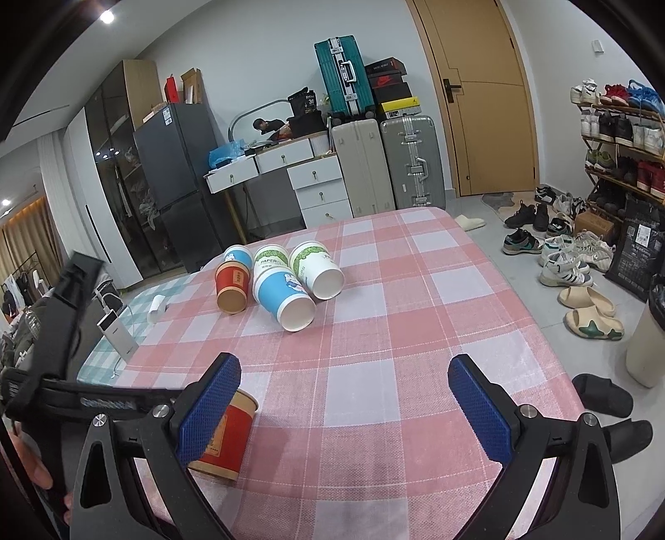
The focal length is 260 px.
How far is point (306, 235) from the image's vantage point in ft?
2.148

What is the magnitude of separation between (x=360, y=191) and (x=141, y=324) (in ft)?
4.748

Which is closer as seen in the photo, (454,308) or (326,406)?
(326,406)

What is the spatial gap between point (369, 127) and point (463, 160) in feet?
3.258

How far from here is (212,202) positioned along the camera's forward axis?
5.776 ft

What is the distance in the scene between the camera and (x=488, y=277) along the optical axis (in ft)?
1.055

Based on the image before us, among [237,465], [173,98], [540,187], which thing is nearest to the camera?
[237,465]

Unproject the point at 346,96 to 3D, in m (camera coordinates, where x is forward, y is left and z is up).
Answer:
(1.291, -0.019, 1.204)

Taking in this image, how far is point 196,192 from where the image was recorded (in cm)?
162.6

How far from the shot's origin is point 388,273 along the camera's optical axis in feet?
1.311

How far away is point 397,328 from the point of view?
0.296m

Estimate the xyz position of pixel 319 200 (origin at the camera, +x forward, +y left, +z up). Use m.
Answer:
(1.669, 0.161, 0.589)

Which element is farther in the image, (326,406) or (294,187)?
(294,187)

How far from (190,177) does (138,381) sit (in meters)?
1.772

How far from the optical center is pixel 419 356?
251 millimetres

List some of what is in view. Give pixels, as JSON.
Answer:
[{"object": "rack", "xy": [615, 166]}]

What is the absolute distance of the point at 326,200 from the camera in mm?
1666

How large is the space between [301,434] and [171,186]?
7.024 feet
